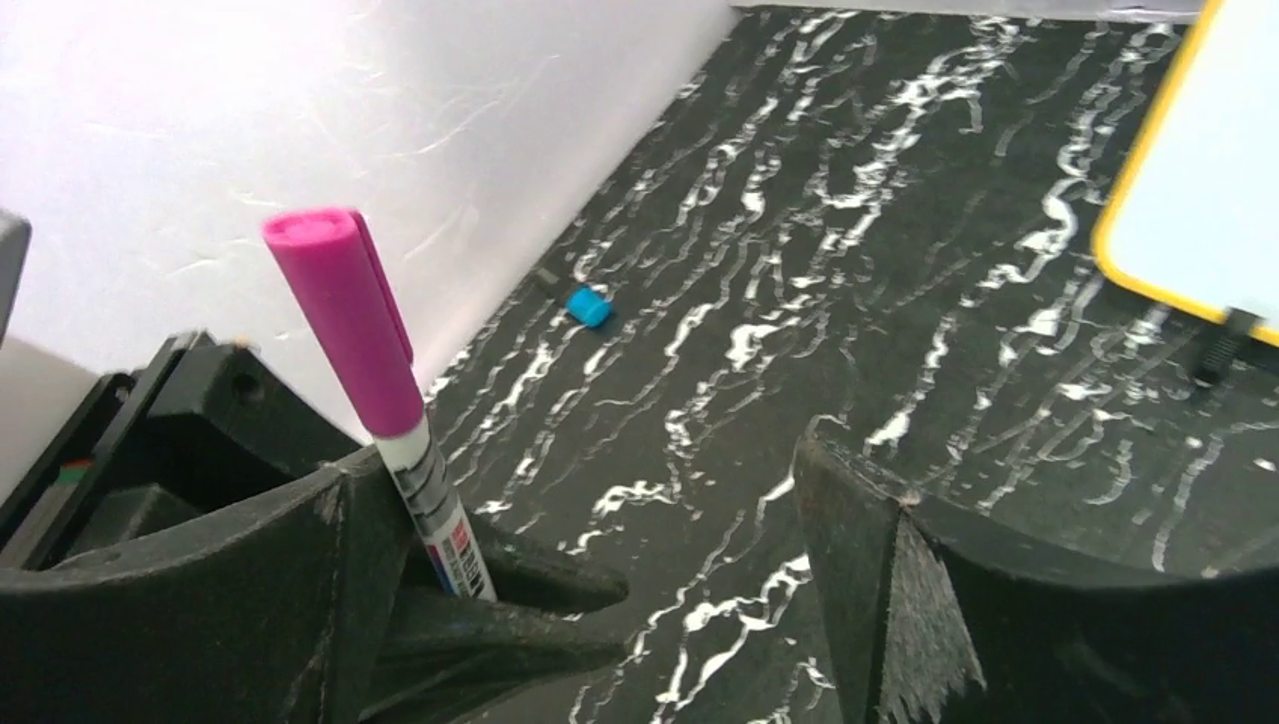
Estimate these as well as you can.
First claim: the blue cap near 588,305 is not nearer the camera than the magenta cap near 317,240. Second claim: the magenta cap near 317,240 is not nearer the camera than the blue cap near 588,305. Which is accurate, the second claim or the first claim?
The first claim
With one ping from a sonar on the camera, would it pick up the echo off the blue cap near 588,305 after the one off the magenta cap near 317,240?
Yes
